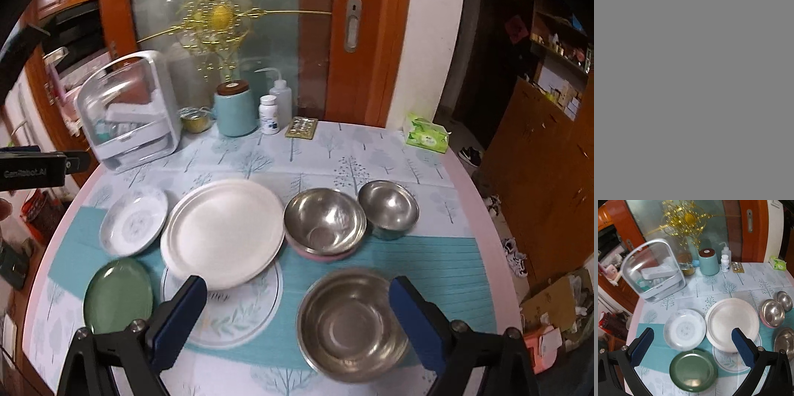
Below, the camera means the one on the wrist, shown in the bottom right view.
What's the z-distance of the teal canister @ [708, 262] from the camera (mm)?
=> 445 millimeters
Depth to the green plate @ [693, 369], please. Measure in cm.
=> 26.8 centimeters
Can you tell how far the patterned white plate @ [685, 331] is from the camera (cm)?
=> 36.1 centimeters
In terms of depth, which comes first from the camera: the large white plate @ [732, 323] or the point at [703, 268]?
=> the large white plate @ [732, 323]
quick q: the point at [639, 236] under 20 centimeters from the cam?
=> nope
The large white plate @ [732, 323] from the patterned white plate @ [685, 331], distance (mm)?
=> 195 millimeters
